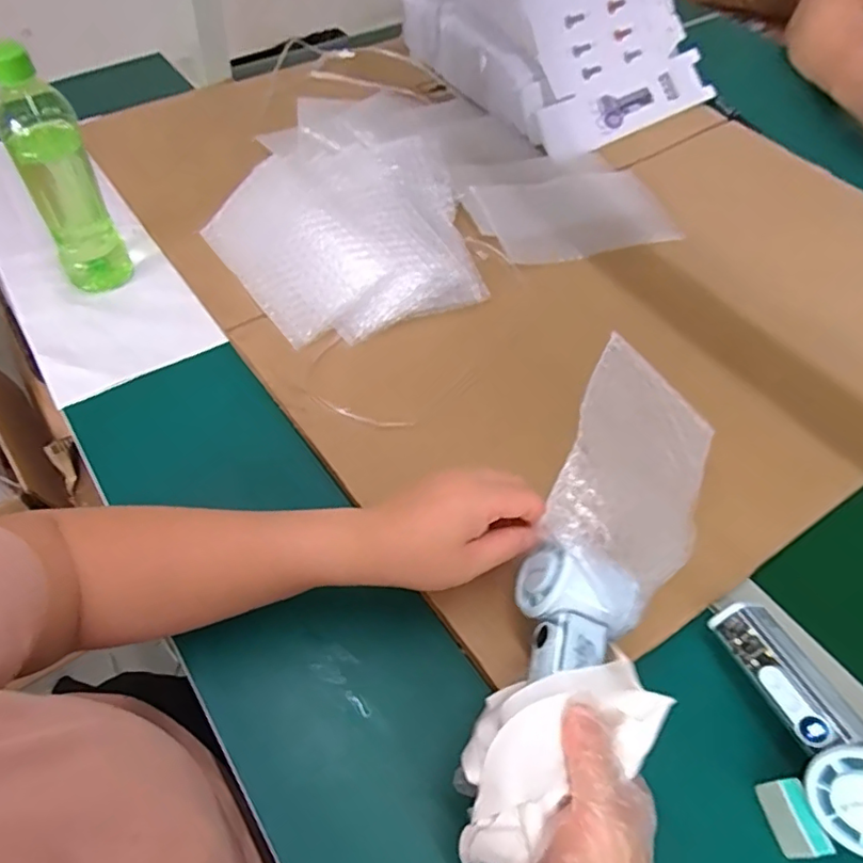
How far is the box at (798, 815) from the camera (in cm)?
36.7
